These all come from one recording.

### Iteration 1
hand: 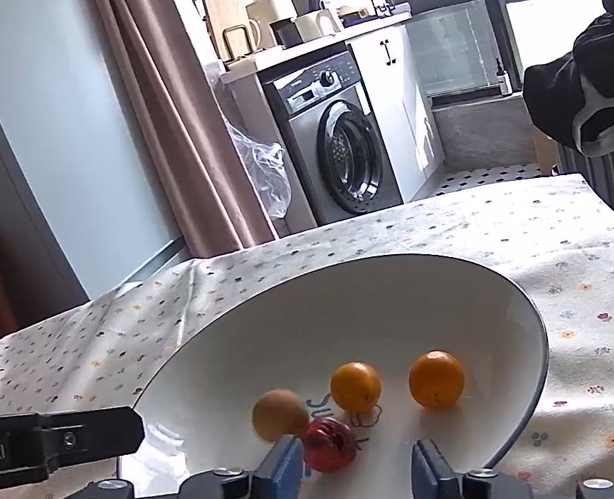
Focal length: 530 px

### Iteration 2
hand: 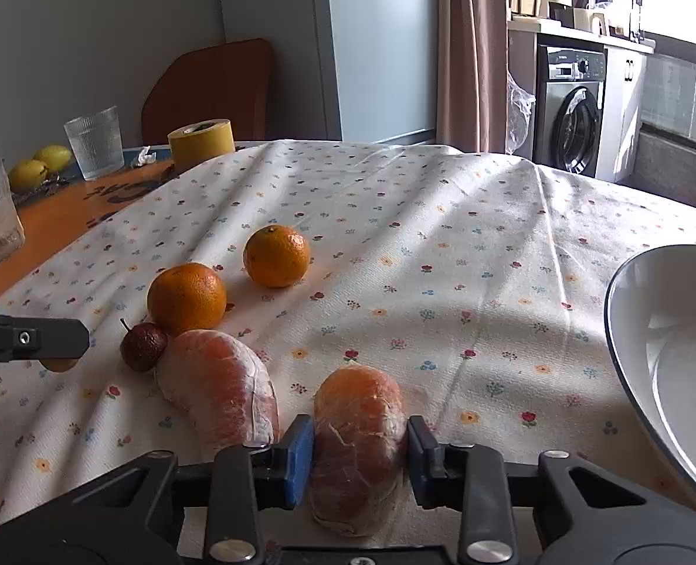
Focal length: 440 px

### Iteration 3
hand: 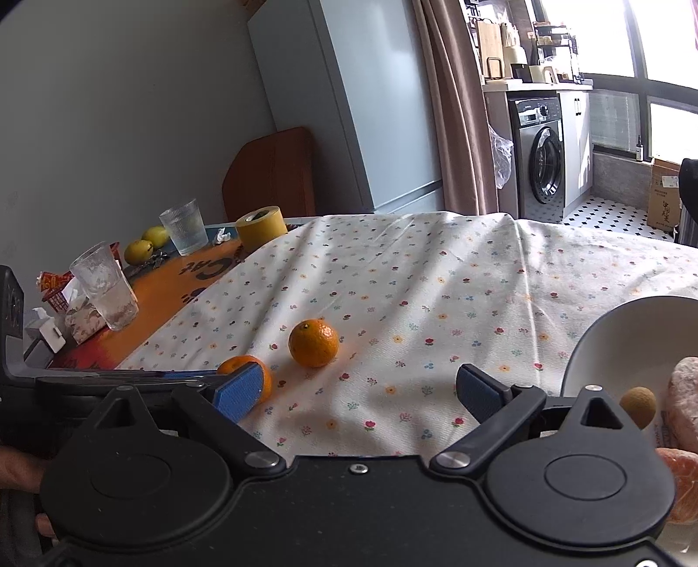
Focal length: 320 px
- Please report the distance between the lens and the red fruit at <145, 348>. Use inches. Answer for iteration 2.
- It's roughly 7.9 inches from the lens.
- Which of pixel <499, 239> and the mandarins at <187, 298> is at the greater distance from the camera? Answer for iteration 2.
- Pixel <499, 239> sits farther back.
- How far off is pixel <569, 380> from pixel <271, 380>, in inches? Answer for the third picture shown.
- It comes to 8.4 inches.
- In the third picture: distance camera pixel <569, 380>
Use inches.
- 5.6 inches, roughly.
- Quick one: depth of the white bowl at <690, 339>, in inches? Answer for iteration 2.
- Roughly 7.1 inches.
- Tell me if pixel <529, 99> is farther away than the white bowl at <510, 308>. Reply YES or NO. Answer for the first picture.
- YES
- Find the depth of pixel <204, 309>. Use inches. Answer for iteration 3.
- About 14.5 inches.
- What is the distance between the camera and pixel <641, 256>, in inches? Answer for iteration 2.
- 7.5 inches or so.
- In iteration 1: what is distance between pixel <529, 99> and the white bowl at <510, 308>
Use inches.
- Best guess: 38.0 inches.
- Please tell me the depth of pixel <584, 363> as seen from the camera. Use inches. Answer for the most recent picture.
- Looks like 6.0 inches.
